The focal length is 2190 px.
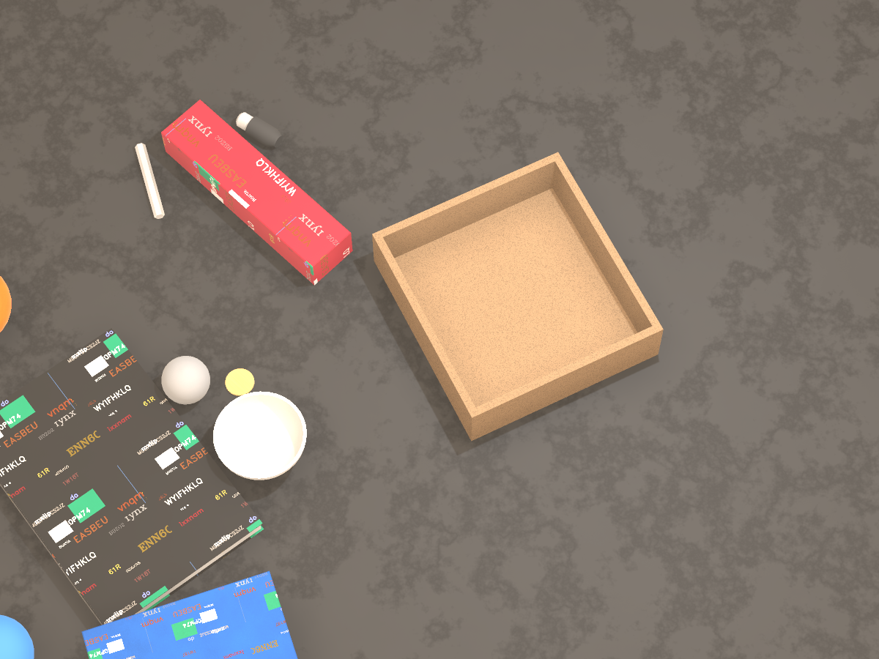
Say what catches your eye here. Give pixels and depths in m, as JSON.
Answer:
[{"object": "ball", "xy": [185, 380], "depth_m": 1.909}, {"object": "coin", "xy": [239, 381], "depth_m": 1.950}]

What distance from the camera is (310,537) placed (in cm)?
189.1

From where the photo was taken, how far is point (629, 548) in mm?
1886

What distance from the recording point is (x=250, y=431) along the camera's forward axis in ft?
6.33

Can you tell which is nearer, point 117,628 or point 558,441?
point 117,628

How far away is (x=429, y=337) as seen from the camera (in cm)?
191.1

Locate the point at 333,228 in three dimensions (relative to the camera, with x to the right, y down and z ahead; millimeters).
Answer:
(-95, -91, 1974)

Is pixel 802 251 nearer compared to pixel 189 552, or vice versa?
pixel 189 552

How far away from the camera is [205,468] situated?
1.90 meters

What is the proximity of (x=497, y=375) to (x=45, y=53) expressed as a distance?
1.786ft

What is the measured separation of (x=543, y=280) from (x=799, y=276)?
9.18 inches

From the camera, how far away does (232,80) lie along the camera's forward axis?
2.08 metres

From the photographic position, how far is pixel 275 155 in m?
2.05

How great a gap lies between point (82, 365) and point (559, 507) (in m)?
0.44

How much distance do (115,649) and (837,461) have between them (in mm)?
643

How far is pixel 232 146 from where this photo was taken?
2.01m

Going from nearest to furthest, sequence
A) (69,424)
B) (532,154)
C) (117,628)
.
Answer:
(117,628)
(69,424)
(532,154)

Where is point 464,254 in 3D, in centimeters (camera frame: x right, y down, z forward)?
(2.2, -6.9, 200.1)
